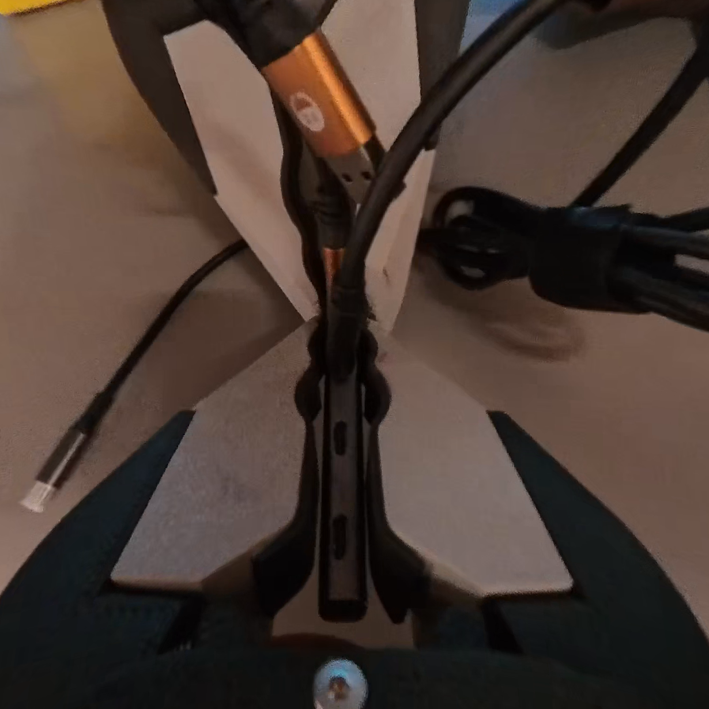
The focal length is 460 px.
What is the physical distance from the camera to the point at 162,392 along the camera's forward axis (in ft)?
0.599

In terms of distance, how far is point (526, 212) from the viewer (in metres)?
0.126

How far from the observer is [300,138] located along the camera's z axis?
14.2 centimetres

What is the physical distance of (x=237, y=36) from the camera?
11.8cm

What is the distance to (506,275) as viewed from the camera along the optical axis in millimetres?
140

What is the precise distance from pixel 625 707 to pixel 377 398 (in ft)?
0.228

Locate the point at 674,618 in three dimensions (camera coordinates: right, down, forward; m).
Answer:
(0.041, 0.034, 0.060)

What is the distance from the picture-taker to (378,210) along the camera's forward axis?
93 millimetres

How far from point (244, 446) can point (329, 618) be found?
0.134 feet

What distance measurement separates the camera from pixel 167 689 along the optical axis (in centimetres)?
4.8

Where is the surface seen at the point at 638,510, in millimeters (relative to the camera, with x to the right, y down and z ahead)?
(88, 49, 144)

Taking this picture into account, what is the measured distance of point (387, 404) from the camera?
0.098 metres

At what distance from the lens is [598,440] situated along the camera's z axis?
154 millimetres

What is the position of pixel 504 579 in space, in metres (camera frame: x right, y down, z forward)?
(0.021, 0.031, 0.064)

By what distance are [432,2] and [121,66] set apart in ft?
0.773
